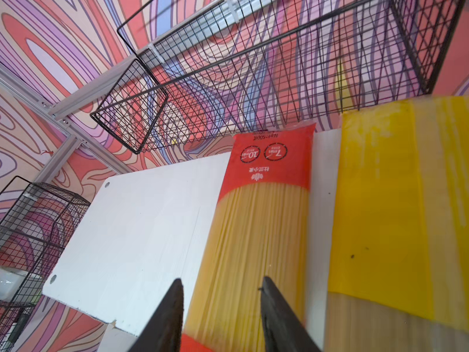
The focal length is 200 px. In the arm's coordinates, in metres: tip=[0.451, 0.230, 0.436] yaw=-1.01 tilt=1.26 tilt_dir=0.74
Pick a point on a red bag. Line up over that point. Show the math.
Red bag: pixel (265, 213)
Going straight down, the gripper lands at: (249, 306)
Offset right in the image ≈ 0.020 m
Offset up in the image ≈ 0.057 m
Image right, in the arm's axes = (cos(yaw), sin(yaw)) = (cos(-1.01), sin(-1.01)) = (0.532, -0.847)
Image up, in the arm's axes = (-sin(yaw), cos(yaw)) = (0.847, 0.532)
Move = offset right × image right + offset up × image up = 0.020 × (0.532, -0.847) + 0.057 × (0.847, 0.532) = (0.059, 0.013) m
Target = tip + move = (0.451, 0.230) + (0.059, 0.013) = (0.510, 0.243) m
Distance to move = √(0.059² + 0.013²) = 0.060 m
Already lined up (within 0.02 m)? 0.060 ≥ 0.02, so no
